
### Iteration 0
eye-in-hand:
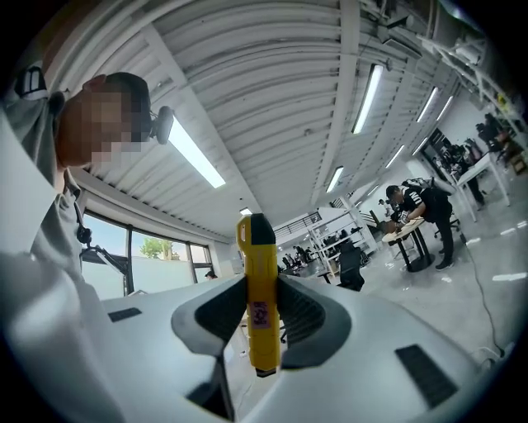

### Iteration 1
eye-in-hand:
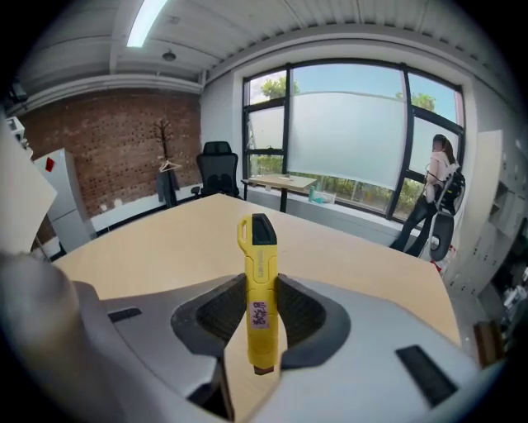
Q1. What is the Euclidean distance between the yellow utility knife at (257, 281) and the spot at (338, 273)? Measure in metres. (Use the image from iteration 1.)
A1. Roughly 0.26 m

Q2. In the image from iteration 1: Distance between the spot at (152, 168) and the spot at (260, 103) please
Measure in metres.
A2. Roughly 2.43 m

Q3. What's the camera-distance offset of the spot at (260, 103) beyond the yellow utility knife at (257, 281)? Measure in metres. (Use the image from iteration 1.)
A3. Roughly 1.71 m

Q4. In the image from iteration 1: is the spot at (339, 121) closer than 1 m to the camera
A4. No

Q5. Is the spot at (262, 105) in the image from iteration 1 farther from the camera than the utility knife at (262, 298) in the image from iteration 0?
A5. Yes

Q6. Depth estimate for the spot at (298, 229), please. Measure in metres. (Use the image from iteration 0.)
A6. Roughly 5.21 m

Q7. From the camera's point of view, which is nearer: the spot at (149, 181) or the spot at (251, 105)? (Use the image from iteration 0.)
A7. The spot at (251, 105)

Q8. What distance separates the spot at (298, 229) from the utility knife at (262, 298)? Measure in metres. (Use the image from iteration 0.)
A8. Roughly 5.38 m

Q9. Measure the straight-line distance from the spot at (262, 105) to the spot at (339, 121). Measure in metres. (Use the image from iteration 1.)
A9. Roughly 1.34 m

